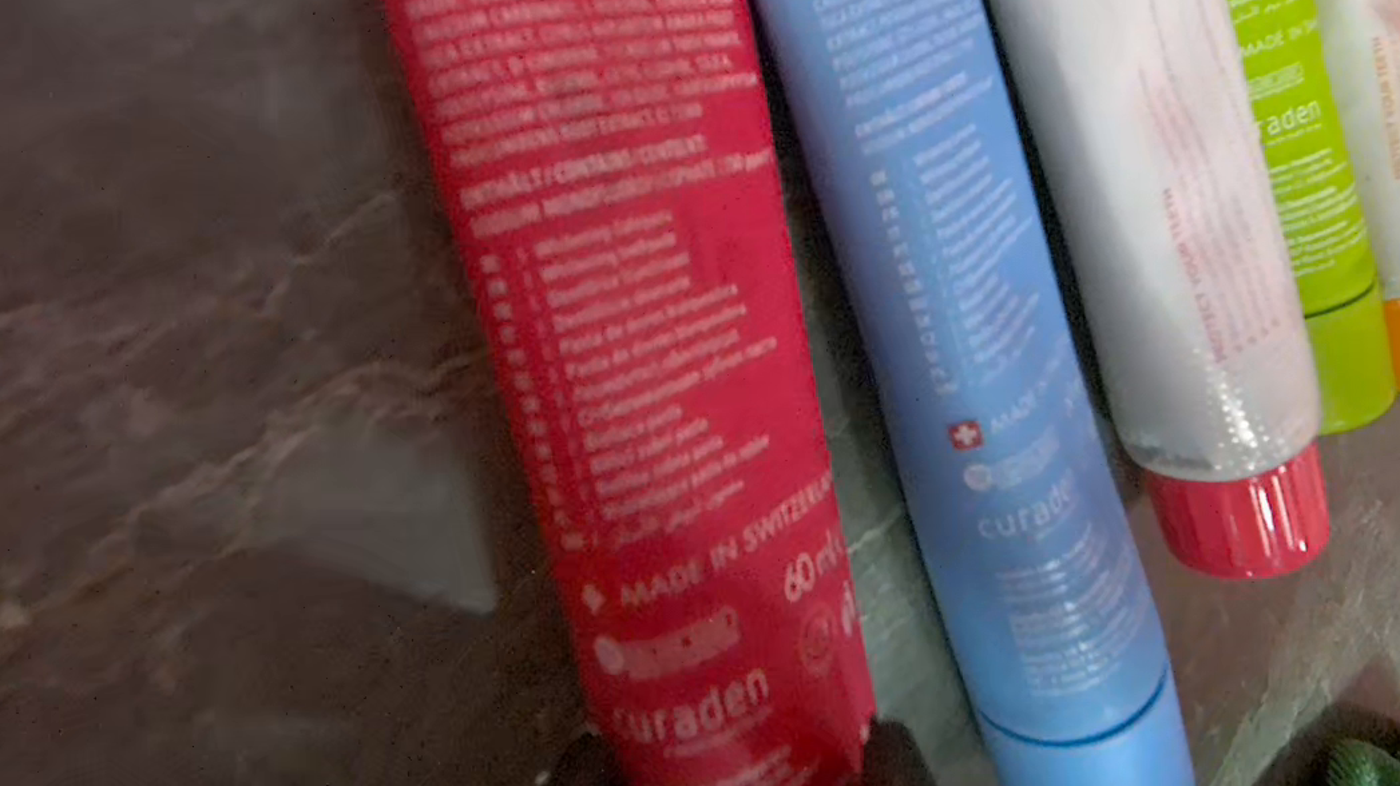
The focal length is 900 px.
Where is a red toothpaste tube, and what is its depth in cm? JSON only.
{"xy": [578, 165], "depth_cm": 8.8}
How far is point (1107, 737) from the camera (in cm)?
12.2
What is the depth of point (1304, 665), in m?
0.217
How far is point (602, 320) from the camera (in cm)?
8.8
